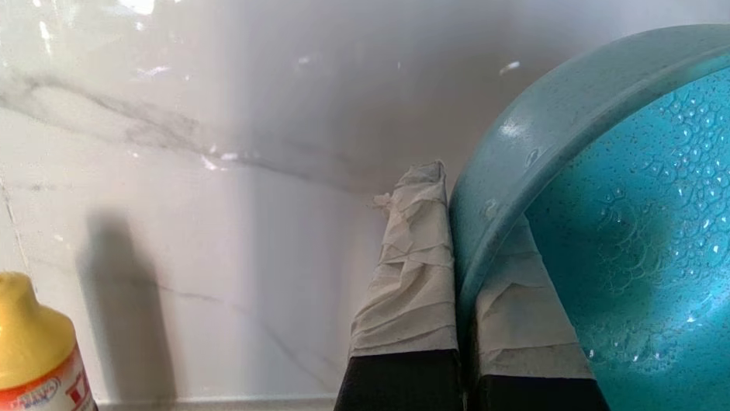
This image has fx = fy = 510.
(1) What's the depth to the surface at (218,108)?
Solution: 13.0 in.
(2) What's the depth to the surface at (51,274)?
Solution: 14.9 in.
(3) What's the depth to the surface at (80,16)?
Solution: 11.8 in.
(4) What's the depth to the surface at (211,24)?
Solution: 12.1 in.
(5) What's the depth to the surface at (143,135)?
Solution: 13.3 in.
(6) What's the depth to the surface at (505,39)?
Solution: 12.7 in.
